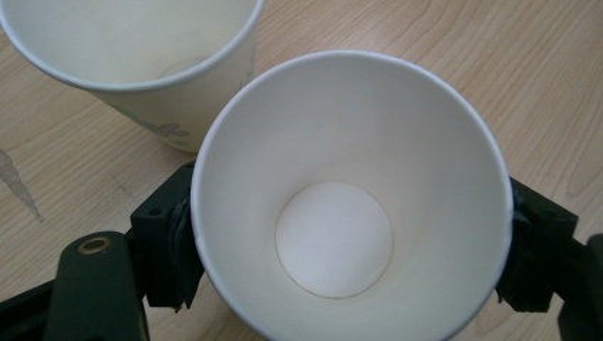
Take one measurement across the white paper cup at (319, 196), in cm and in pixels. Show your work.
True size ≈ 7.0 cm
Endpoints: (192, 196), (511, 196)
Size in pixels = 511 − 192 = 319 px
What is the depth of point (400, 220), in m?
0.12
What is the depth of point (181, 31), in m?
0.15
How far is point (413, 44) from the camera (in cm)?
18.2
